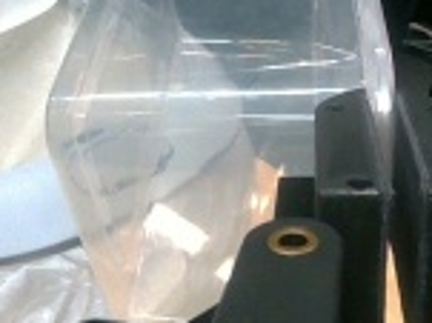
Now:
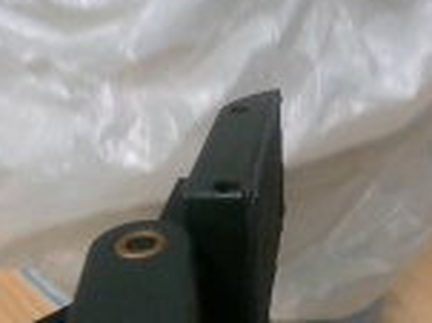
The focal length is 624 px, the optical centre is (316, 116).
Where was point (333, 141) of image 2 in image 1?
out of view
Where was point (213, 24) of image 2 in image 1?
[10, 318]
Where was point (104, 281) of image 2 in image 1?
on the gripper
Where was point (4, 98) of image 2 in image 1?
out of view
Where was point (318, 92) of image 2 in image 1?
out of view
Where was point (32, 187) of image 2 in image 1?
out of view
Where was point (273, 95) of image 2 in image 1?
out of view
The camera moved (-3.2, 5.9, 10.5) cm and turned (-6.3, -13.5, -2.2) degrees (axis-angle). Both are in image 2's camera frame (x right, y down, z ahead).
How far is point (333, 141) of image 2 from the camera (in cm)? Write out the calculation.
Same point in image 1: out of view, so can't triangulate
Estimated depth ≈ 13.4 cm
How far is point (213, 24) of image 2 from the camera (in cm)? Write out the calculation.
Same point in image 1: (10, 318)
Lens distortion: small
Corrected for the turn = (10, 318) rotated by (6.3, 13.5, 2.2) degrees = (176, 224)
Parallax in y = 224 - 24 = 200 px
Pixels from centre = 224 - 116 = 108 px
Depth = (focal length · move down - pixels from centre · move ahead) / parallax = (624 · 5.9 - 108 · 10.5) / 200 = (3681.6 - 1134) / 200 = 2547.6 / 200 = 12.7 cm
